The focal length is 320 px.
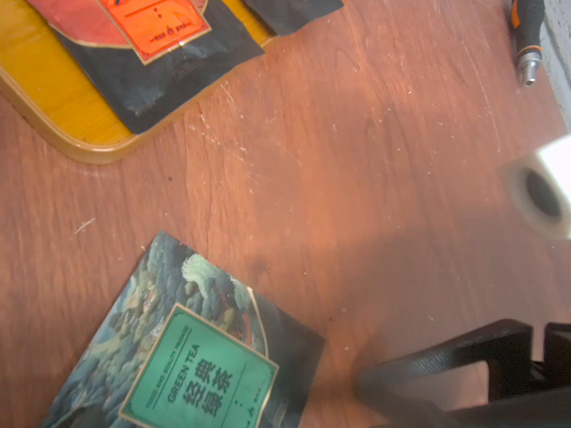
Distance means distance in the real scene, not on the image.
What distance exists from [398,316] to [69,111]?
0.19m

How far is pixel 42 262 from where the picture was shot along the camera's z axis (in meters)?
0.10

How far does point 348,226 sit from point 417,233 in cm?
6.6

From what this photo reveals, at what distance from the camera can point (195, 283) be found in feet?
0.42

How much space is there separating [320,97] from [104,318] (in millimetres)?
166

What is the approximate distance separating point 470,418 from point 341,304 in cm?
7.4

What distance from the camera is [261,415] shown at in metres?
0.13

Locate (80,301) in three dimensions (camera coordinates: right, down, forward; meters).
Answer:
(-0.071, 0.028, 0.104)

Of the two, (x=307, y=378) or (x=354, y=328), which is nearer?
(x=307, y=378)

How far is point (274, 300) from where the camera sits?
0.15 m

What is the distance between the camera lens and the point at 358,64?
9.49 inches

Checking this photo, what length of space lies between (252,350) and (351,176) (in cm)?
11.7

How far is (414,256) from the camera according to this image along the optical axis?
0.719 ft

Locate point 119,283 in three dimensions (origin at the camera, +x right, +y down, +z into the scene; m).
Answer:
(-0.061, 0.024, 0.113)

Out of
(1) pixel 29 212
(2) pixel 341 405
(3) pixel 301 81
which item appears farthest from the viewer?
(3) pixel 301 81

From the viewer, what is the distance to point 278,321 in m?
0.15

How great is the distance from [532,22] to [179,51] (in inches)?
19.56

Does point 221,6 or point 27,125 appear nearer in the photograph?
point 27,125

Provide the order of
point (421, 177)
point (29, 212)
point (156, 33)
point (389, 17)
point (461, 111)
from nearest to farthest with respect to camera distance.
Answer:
point (29, 212), point (156, 33), point (421, 177), point (389, 17), point (461, 111)

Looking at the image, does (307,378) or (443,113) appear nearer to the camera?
(307,378)

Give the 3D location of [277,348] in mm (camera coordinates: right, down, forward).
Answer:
(-4, 56, 142)

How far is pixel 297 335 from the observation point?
5.88 inches

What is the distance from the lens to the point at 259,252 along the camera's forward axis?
15.1 cm
